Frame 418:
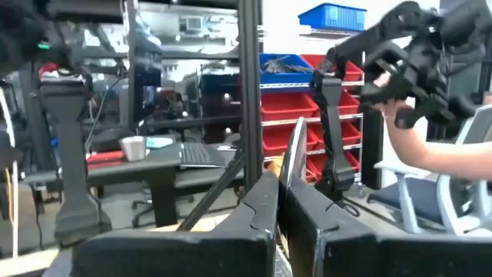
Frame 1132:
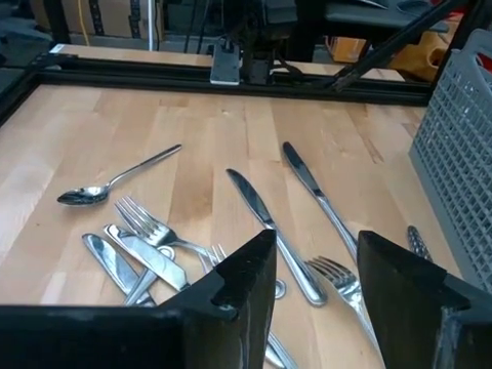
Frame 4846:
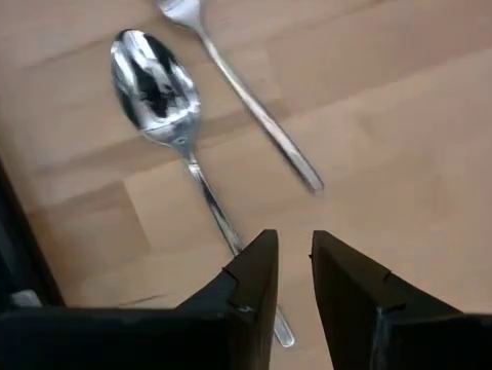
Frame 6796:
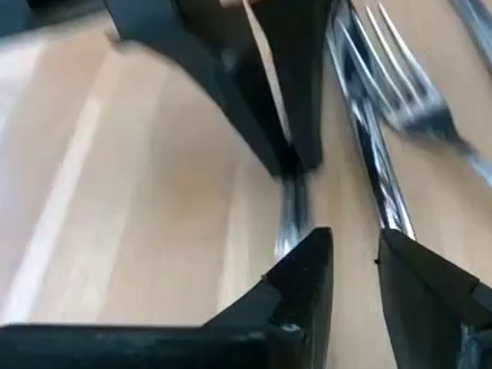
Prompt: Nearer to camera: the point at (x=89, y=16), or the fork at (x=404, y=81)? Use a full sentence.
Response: Measured from the camera, the closer of the point at (x=89, y=16) and the fork at (x=404, y=81) is the point at (x=89, y=16).

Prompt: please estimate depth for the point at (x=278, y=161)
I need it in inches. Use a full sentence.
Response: From the viewpoint of this photo, the point at (x=278, y=161) is 6.5 inches away.

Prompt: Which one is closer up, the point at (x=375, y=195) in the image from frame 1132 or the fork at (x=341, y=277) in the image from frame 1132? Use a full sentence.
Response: Of the two, the point at (x=375, y=195) in the image from frame 1132 and the fork at (x=341, y=277) in the image from frame 1132, the one nearest the camera is the fork at (x=341, y=277) in the image from frame 1132.

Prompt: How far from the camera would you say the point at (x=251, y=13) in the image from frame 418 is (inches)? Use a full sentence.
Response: The camera is separated from the point at (x=251, y=13) in the image from frame 418 by 19.7 inches.

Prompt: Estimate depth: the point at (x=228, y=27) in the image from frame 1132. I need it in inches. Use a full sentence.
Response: Looking through the camera, the point at (x=228, y=27) in the image from frame 1132 is about 23.0 inches away.

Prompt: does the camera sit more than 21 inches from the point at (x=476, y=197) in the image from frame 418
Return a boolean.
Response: True

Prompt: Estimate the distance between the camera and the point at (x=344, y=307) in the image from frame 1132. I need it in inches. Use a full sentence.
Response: The distance from the camera to the point at (x=344, y=307) in the image from frame 1132 is 11.9 inches.

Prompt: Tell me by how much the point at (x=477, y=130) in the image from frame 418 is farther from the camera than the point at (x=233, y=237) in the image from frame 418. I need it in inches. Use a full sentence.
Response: The point at (x=477, y=130) in the image from frame 418 is farther from the camera than the point at (x=233, y=237) in the image from frame 418 by 41.1 inches.

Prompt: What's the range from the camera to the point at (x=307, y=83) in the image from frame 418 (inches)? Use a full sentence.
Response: The camera depth at the point at (x=307, y=83) in the image from frame 418 is 89.8 inches.

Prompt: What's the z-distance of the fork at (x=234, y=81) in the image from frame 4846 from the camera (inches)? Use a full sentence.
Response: The depth of the fork at (x=234, y=81) in the image from frame 4846 is 7.7 inches.

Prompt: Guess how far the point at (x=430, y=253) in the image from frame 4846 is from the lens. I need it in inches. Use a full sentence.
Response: Measured from the camera, the point at (x=430, y=253) in the image from frame 4846 is 8.5 inches away.

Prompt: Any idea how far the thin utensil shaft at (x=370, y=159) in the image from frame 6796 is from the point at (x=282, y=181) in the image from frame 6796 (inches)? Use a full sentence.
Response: The thin utensil shaft at (x=370, y=159) in the image from frame 6796 and the point at (x=282, y=181) in the image from frame 6796 sit about 1.5 inches from each other.

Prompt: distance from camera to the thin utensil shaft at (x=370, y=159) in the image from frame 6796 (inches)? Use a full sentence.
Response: The estimated depth of the thin utensil shaft at (x=370, y=159) in the image from frame 6796 from the camera is 6.6 inches.

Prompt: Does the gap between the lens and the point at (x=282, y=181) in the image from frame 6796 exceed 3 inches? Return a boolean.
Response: True

